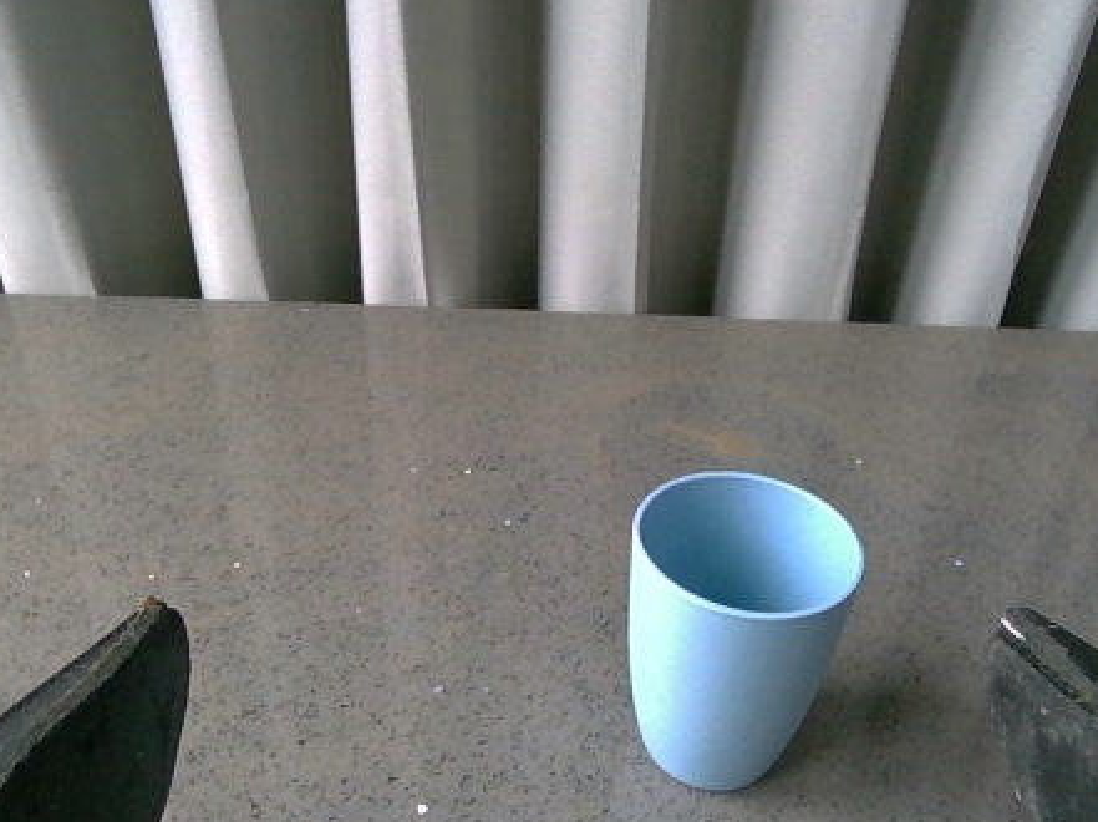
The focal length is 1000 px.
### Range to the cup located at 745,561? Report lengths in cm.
38.2 cm.

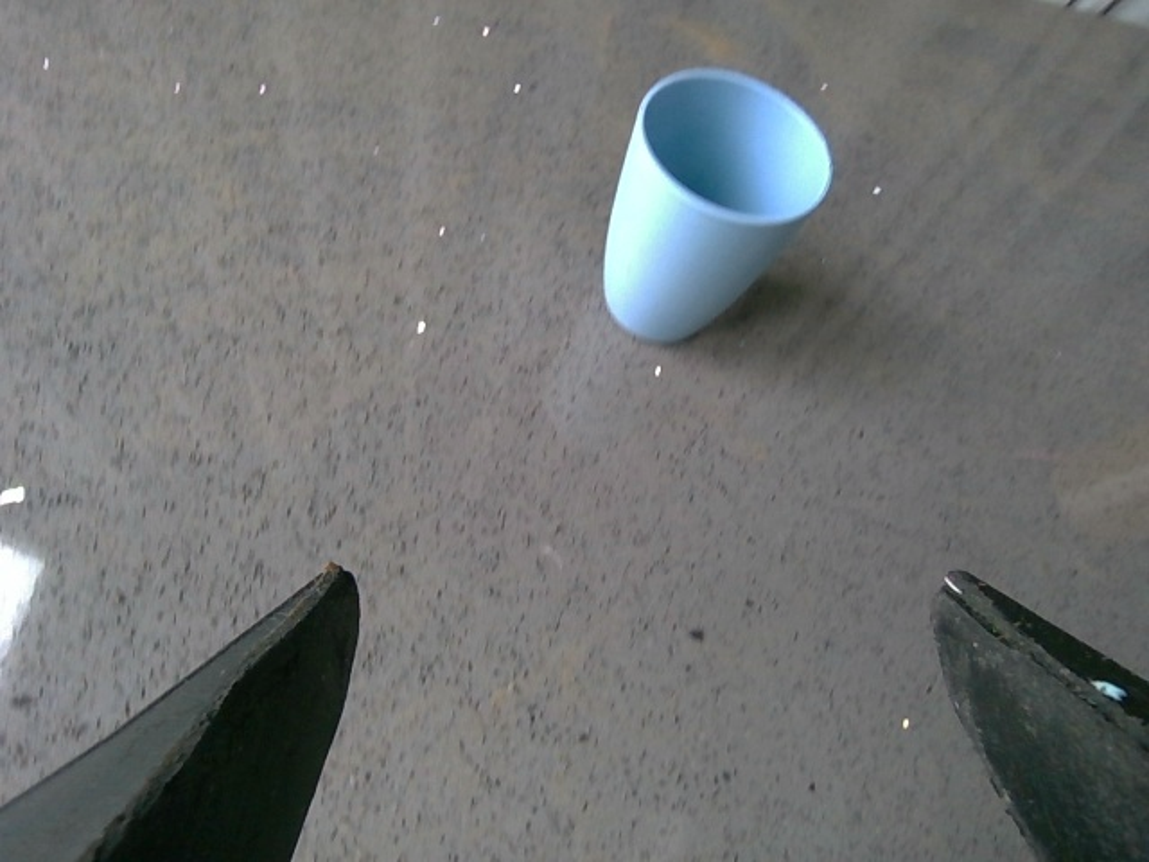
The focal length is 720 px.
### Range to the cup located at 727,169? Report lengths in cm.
31.4 cm.

